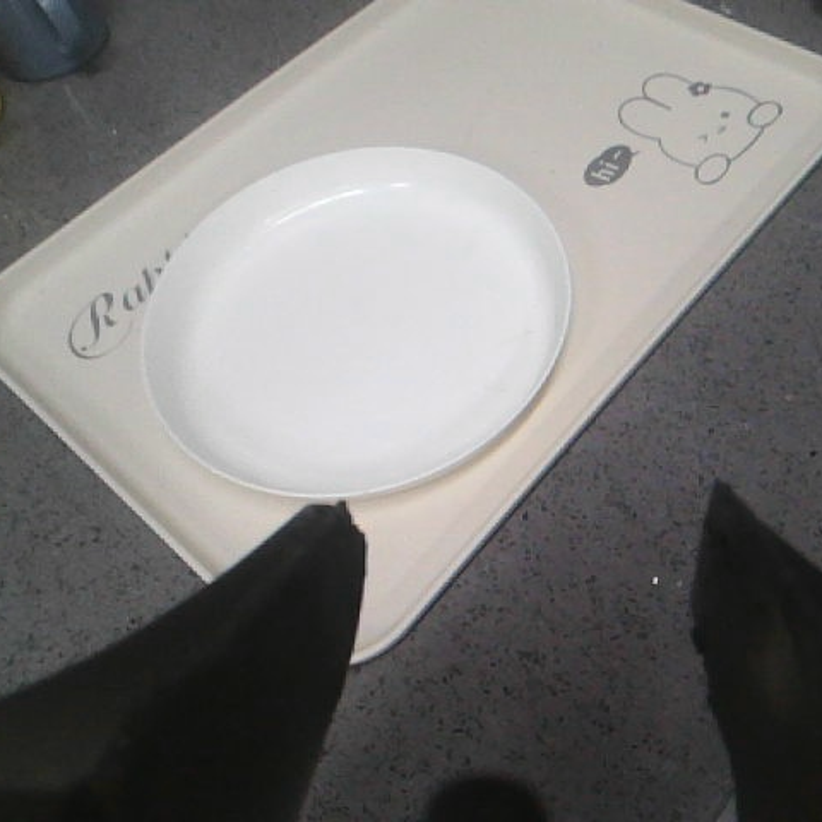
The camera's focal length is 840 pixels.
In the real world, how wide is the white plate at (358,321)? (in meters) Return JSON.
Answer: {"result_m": 0.181}
